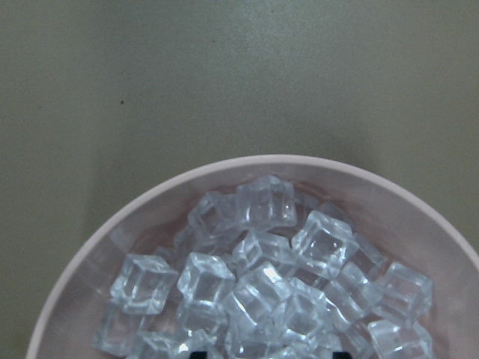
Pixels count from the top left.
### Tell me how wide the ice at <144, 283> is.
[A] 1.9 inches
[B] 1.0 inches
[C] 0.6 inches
[B] 1.0 inches

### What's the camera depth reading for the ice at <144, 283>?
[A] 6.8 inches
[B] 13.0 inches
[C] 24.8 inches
[A] 6.8 inches

